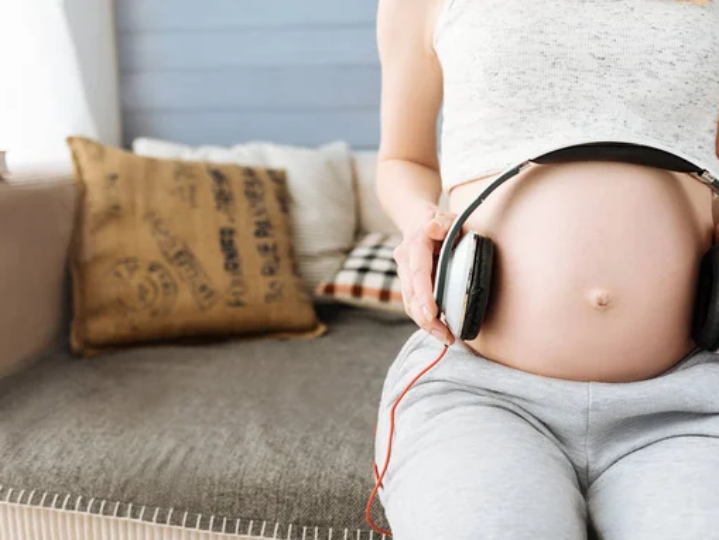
Distance, the red headphone cable at pixel column 390, row 445 to the black headphones at pixel column 716, row 280, in meters? Tell me briefly.
I get 0.293 metres.

